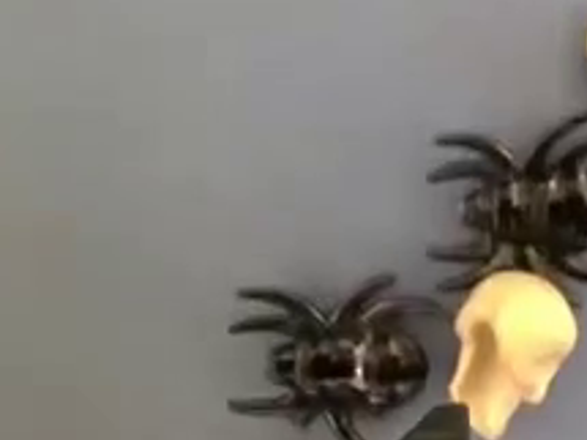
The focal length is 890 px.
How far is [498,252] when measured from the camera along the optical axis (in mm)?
129

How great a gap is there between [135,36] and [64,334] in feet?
0.14

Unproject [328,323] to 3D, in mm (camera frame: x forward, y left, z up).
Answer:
(131, -6, -15)

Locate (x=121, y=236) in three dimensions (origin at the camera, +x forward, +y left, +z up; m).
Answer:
(0.135, 0.024, -0.003)

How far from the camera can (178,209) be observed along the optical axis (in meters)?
0.13

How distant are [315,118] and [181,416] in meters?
0.05

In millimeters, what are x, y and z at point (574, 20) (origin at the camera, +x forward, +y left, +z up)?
(127, -41, 29)

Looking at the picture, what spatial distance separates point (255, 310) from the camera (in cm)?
13.5

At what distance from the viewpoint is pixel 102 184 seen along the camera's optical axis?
13.5 cm

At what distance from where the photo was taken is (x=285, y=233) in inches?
5.24

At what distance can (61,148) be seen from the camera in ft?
0.44

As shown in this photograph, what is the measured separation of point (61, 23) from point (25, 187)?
2.3 centimetres

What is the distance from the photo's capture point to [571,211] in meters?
0.13

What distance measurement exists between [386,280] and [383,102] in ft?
0.09

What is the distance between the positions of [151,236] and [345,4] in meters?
0.04

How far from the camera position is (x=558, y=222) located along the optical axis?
0.418ft

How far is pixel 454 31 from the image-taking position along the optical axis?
129 millimetres
